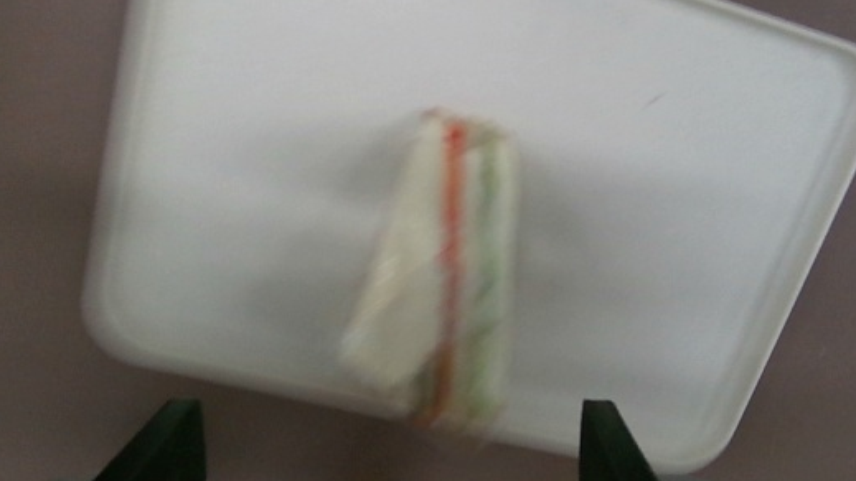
Prompt: Can you tell me the distance from the gripper's fingers to the sandwich at <441, 279>?
[a] 153mm [b] 80mm [c] 294mm
Response: [a]

